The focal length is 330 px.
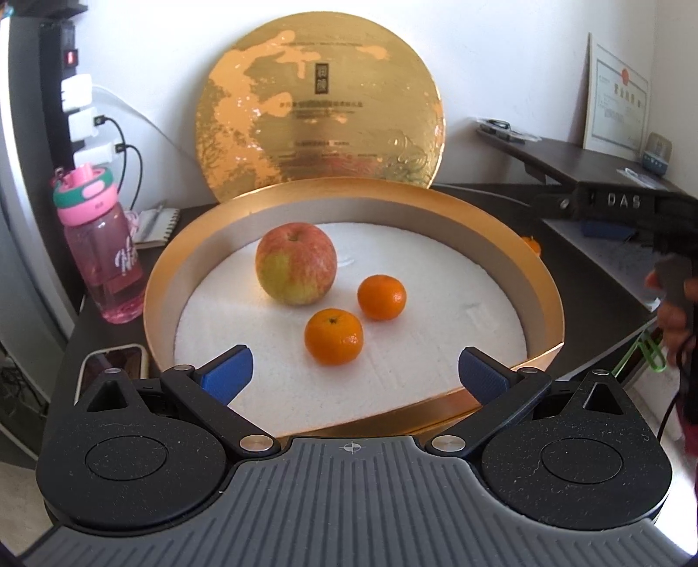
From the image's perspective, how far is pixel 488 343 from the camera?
0.290 meters

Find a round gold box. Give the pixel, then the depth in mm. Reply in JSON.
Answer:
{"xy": [188, 261], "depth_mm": 306}

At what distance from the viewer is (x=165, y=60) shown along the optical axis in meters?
0.358

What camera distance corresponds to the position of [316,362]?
26.5 centimetres

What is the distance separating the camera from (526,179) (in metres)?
0.706

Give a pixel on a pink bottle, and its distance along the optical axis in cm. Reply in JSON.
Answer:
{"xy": [102, 248], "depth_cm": 24.6}

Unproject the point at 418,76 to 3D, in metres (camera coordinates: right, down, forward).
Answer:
(0.090, -0.291, 0.409)

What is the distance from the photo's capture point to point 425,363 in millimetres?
270

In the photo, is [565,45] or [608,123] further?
[608,123]

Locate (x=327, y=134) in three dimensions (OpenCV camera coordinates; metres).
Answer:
(-0.040, -0.193, 0.418)

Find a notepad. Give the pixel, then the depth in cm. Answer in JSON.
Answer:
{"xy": [155, 227], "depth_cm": 43.4}

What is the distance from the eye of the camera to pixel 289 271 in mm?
281

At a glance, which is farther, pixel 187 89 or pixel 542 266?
pixel 187 89

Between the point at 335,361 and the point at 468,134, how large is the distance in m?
0.556

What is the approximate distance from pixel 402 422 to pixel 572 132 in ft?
2.855

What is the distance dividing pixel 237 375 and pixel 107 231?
0.244 m

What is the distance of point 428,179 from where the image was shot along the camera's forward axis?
45.8cm

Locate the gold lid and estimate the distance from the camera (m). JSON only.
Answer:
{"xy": [320, 109], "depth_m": 0.405}

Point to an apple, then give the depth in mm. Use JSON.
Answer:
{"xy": [295, 262], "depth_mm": 281}

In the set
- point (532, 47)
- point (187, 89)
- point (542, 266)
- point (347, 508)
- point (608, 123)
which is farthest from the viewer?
point (608, 123)

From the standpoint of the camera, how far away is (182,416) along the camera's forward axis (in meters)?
0.076

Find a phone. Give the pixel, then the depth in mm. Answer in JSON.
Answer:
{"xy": [129, 360], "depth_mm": 247}

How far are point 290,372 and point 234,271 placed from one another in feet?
0.504
